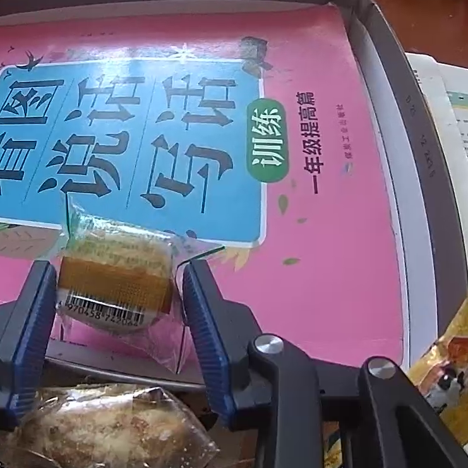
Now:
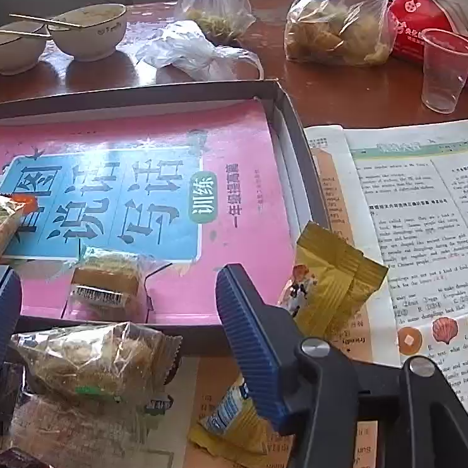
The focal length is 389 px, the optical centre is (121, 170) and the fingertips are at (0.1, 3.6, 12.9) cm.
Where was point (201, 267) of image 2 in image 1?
[267, 256]
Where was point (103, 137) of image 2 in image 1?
[122, 41]
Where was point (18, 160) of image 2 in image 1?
[6, 72]
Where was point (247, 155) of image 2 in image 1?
[326, 82]
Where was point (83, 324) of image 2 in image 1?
[84, 380]
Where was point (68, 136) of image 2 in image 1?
[75, 38]
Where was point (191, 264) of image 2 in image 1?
[252, 251]
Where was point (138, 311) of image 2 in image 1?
[168, 338]
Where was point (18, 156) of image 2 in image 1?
[8, 66]
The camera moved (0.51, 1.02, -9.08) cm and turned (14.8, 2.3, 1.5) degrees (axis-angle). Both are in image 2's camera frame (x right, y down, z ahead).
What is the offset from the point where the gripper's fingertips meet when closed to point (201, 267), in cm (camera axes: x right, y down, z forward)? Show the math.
In image 1: (267, 256)
Lens distortion: noticeable, but triangulation still works here
Without the rotation = (267, 256) rotated by (-14.8, -2.3, -1.5) degrees = (266, 364)
Disparity in y = 364 - 267 = 97 px
Pixels from centre = 364 - 170 = 194 px
Depth = (focal length × move down - pixels from centre × move ahead) / disparity = (389 × 1.02 - 194 × (-9.08)) / 97 = (396.78 - (-1761.52)) / 97 = 2158.3 / 97 = 22.3 cm
Right of the camera ≈ 4.8 cm
Down from the camera ≈ 5.8 cm
Offset = (right, down, depth) - fingertips = (4.8, 5.8, 22.3) - (0.1, 3.6, 12.9) = (4.7, 2.2, 9.4) cm
Would the fingertips close on that exact spot? no
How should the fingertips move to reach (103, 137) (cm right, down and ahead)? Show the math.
In image 1: (122, 41)
Lens distortion: small
Without the rotation = (122, 41) rotated by (-14.8, -2.3, -1.5) degrees = (105, 146)
Disparity in y = 146 - 137 = 9 px, too small to triangulate
Depth by eye ≈ 34.8 cm
Right of the camera = (x - centre x) × depth / focal length = (103 - 121) × 34.8 / 389 = -1.6 cm
Down from the camera = (y - centre y) × depth / focal length = (137 - 170) × 34.8 / 389 = -3.0 cm
Offset = (right, down, depth) - fingertips = (-1.6, -3.0, 34.8) - (0.1, 3.6, 12.9) = (-1.7, -6.6, 21.9) cm
Would the fingertips close on that exact spot? no
